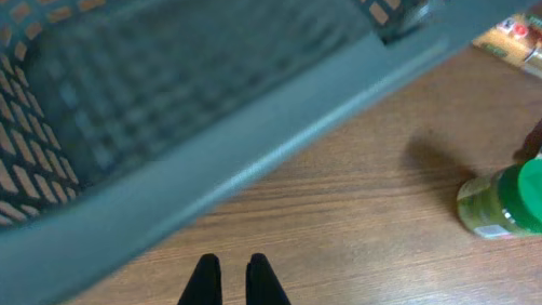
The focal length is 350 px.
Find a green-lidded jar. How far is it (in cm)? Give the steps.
Location: (523, 202)
Endpoints: (515, 165), (526, 235)
Span in the image = √((526 − 515)² + (235 − 165)²) = 71 px
Real span ≈ 6.4 cm
Depth = focal length × real span ÷ span in the image = 350 × 6.4 ÷ 71 = 31.5 cm
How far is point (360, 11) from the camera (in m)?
0.418
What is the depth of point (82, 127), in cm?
32.9
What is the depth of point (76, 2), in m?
0.341
